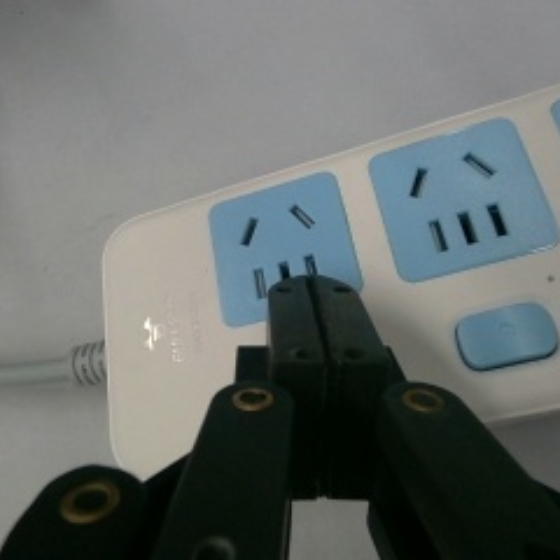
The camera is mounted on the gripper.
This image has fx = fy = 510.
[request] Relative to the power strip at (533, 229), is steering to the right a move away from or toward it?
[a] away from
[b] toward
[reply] b
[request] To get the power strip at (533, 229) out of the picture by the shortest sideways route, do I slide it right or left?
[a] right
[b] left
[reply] a
